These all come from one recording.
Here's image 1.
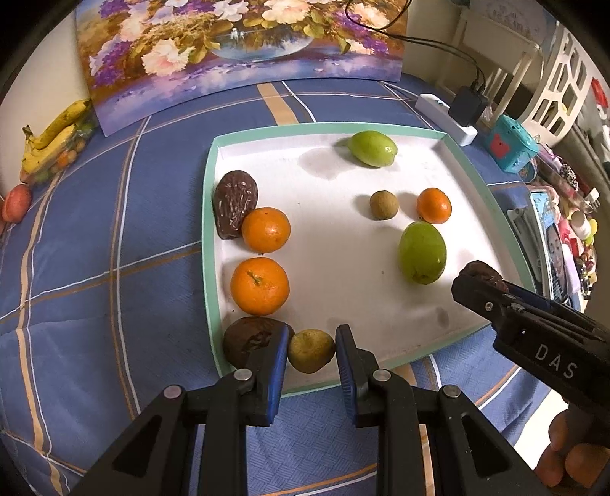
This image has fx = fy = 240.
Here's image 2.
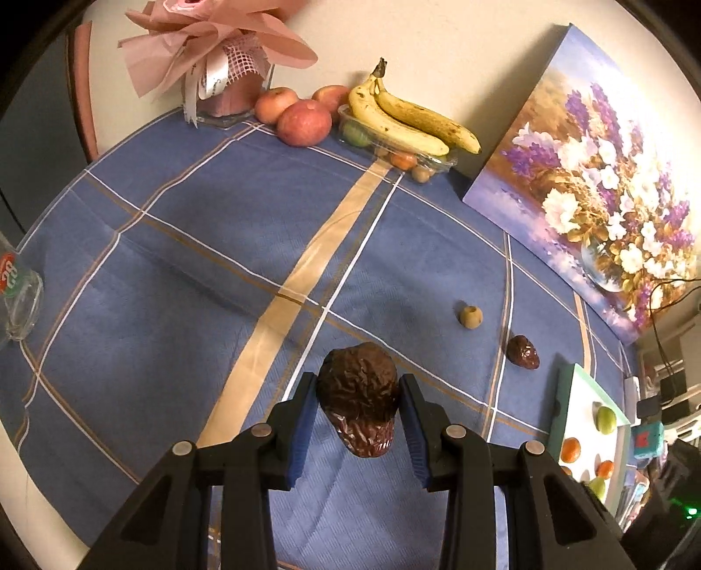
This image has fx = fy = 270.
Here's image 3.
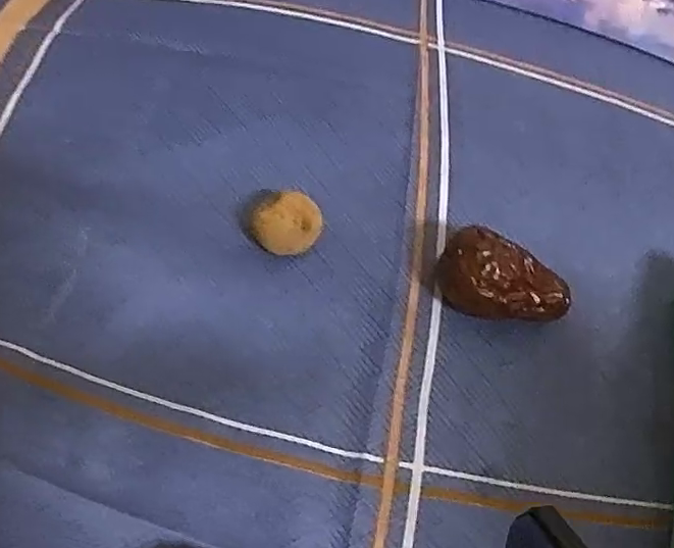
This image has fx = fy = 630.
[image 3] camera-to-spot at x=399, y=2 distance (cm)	34.6
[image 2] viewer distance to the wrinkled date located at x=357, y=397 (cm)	10.2
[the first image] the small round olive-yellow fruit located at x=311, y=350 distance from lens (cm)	10.5
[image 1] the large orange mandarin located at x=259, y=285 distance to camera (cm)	14.0
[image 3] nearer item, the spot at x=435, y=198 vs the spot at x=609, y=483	spot at x=609, y=483
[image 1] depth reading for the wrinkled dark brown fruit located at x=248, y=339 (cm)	13.1
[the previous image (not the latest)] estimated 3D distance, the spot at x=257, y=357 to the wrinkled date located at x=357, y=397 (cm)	12.1
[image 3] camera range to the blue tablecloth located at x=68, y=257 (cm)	22.3
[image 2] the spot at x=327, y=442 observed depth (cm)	18.5
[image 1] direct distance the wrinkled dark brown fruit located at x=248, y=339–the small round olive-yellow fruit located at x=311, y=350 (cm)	4.6
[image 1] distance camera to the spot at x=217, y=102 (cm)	27.0
